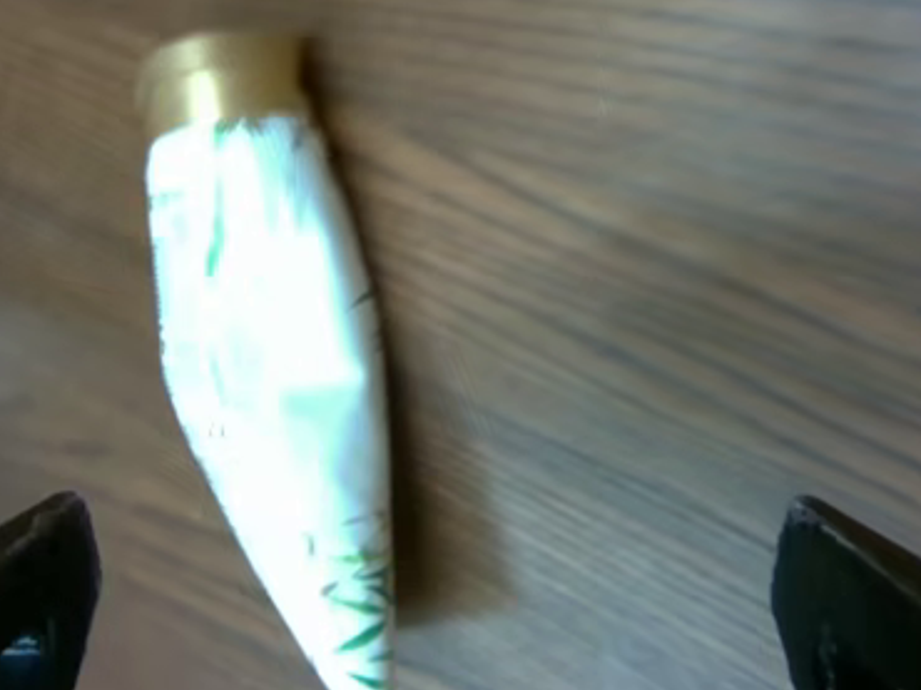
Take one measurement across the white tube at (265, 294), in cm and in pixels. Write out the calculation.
Physical size ≈ 17.0 cm
Opposite edges: (241, 36), (298, 644)
Size in pixels = √((298 − 241)² + (644 − 36)²) = 611 px
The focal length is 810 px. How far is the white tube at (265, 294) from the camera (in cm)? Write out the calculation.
Depth = focal length × physical size ÷ size in pixels = 810 × 17.0 ÷ 611 = 22.5 cm
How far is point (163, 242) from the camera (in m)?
0.229
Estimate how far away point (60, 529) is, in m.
0.086
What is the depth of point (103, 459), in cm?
32.7
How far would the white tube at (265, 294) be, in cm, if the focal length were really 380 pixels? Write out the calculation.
Depth = focal length × physical size ÷ size in pixels = 380 × 17.0 ÷ 611 = 10.6 cm
